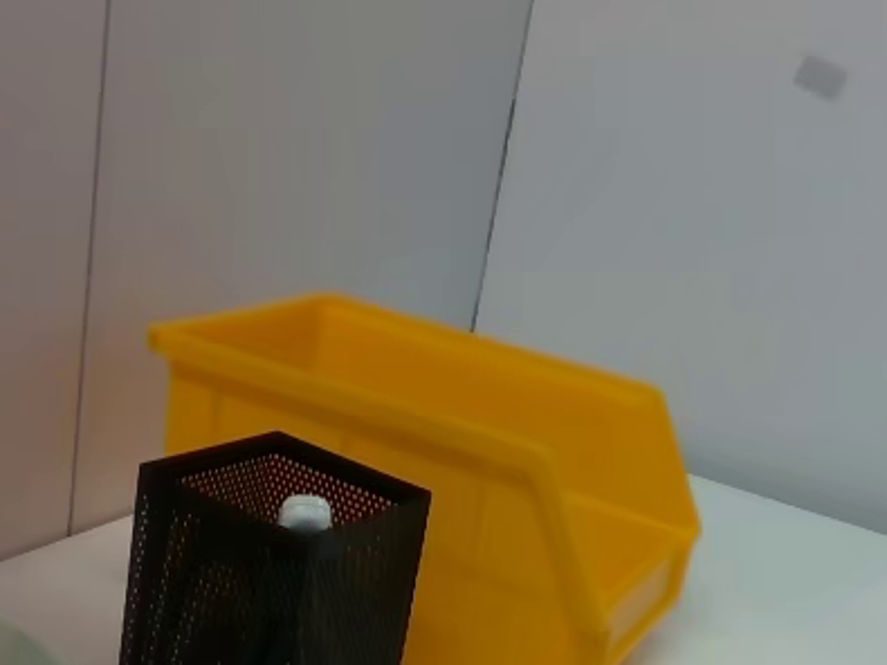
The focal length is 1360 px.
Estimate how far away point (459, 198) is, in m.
0.91
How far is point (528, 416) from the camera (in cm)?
64.7
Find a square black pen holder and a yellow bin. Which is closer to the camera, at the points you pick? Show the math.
Square black pen holder: at (263, 625), depth: about 43.4 cm
Yellow bin: at (481, 490), depth: about 52.7 cm
Depths: 43.4 < 52.7
Answer: square black pen holder
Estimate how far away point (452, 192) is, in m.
0.90
